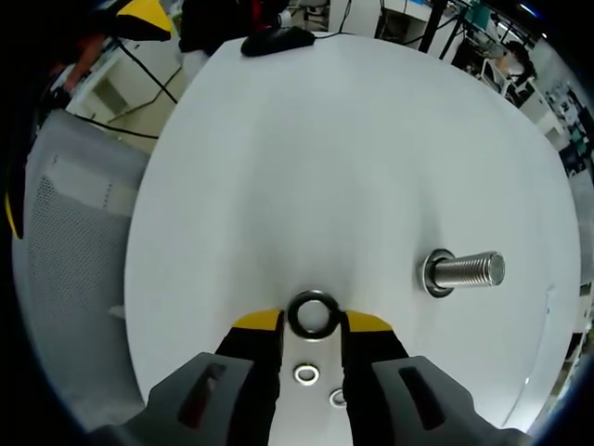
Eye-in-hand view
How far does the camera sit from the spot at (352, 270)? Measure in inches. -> 5.1
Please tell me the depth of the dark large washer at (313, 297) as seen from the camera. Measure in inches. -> 4.9
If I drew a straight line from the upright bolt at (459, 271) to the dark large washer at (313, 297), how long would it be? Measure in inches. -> 3.7
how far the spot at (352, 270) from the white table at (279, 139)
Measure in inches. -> 4.7
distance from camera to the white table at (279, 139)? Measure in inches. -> 6.1
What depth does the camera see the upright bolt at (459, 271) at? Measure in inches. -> 3.3
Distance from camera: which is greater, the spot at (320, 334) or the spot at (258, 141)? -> spot at (258, 141)
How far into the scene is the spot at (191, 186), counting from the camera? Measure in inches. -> 5.8
